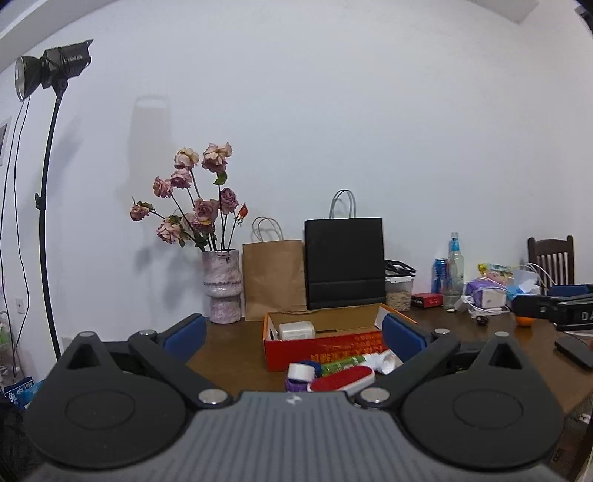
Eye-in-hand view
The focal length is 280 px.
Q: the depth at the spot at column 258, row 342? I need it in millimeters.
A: 696mm
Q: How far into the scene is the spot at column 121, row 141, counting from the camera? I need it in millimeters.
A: 959mm
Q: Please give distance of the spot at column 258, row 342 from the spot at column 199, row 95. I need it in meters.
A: 0.963m
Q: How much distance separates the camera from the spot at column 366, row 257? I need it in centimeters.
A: 88.2cm
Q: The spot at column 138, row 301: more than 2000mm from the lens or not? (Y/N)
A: N
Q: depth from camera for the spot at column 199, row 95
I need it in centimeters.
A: 96.6cm
